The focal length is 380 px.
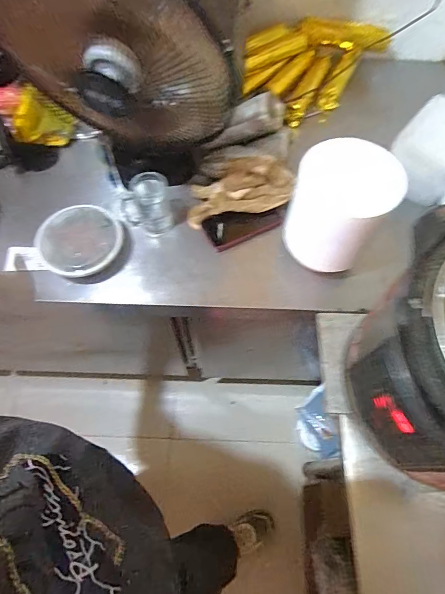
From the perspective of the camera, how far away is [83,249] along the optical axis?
2.371 feet

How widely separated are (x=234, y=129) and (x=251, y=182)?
119mm

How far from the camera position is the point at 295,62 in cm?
92.2

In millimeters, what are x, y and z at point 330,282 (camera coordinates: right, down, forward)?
(221, -29, 771)

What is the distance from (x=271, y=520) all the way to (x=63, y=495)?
1048mm

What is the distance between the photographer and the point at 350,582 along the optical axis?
31.51 inches

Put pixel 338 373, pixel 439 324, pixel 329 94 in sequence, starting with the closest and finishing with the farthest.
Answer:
pixel 439 324 → pixel 338 373 → pixel 329 94

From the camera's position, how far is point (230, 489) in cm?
126.6

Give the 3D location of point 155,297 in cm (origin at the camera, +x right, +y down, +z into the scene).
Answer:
(-13.1, 0.2, 73.7)

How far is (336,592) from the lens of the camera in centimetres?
81.3

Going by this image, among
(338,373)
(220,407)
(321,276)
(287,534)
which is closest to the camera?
(338,373)

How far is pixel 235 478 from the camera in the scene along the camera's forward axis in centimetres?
128.0

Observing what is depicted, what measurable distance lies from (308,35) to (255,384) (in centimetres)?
107.8

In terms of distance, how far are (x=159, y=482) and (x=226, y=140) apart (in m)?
1.094

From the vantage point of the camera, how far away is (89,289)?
736mm

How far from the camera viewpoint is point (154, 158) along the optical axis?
2.558 ft

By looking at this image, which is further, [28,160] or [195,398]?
[195,398]

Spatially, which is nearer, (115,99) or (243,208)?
(115,99)

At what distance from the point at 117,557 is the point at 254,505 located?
1.044 m

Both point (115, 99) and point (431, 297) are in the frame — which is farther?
point (115, 99)

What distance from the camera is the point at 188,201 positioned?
83.8cm

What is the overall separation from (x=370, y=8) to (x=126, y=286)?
34.10 inches

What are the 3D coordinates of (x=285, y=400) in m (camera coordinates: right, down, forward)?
(0.226, 0.369, 1.360)
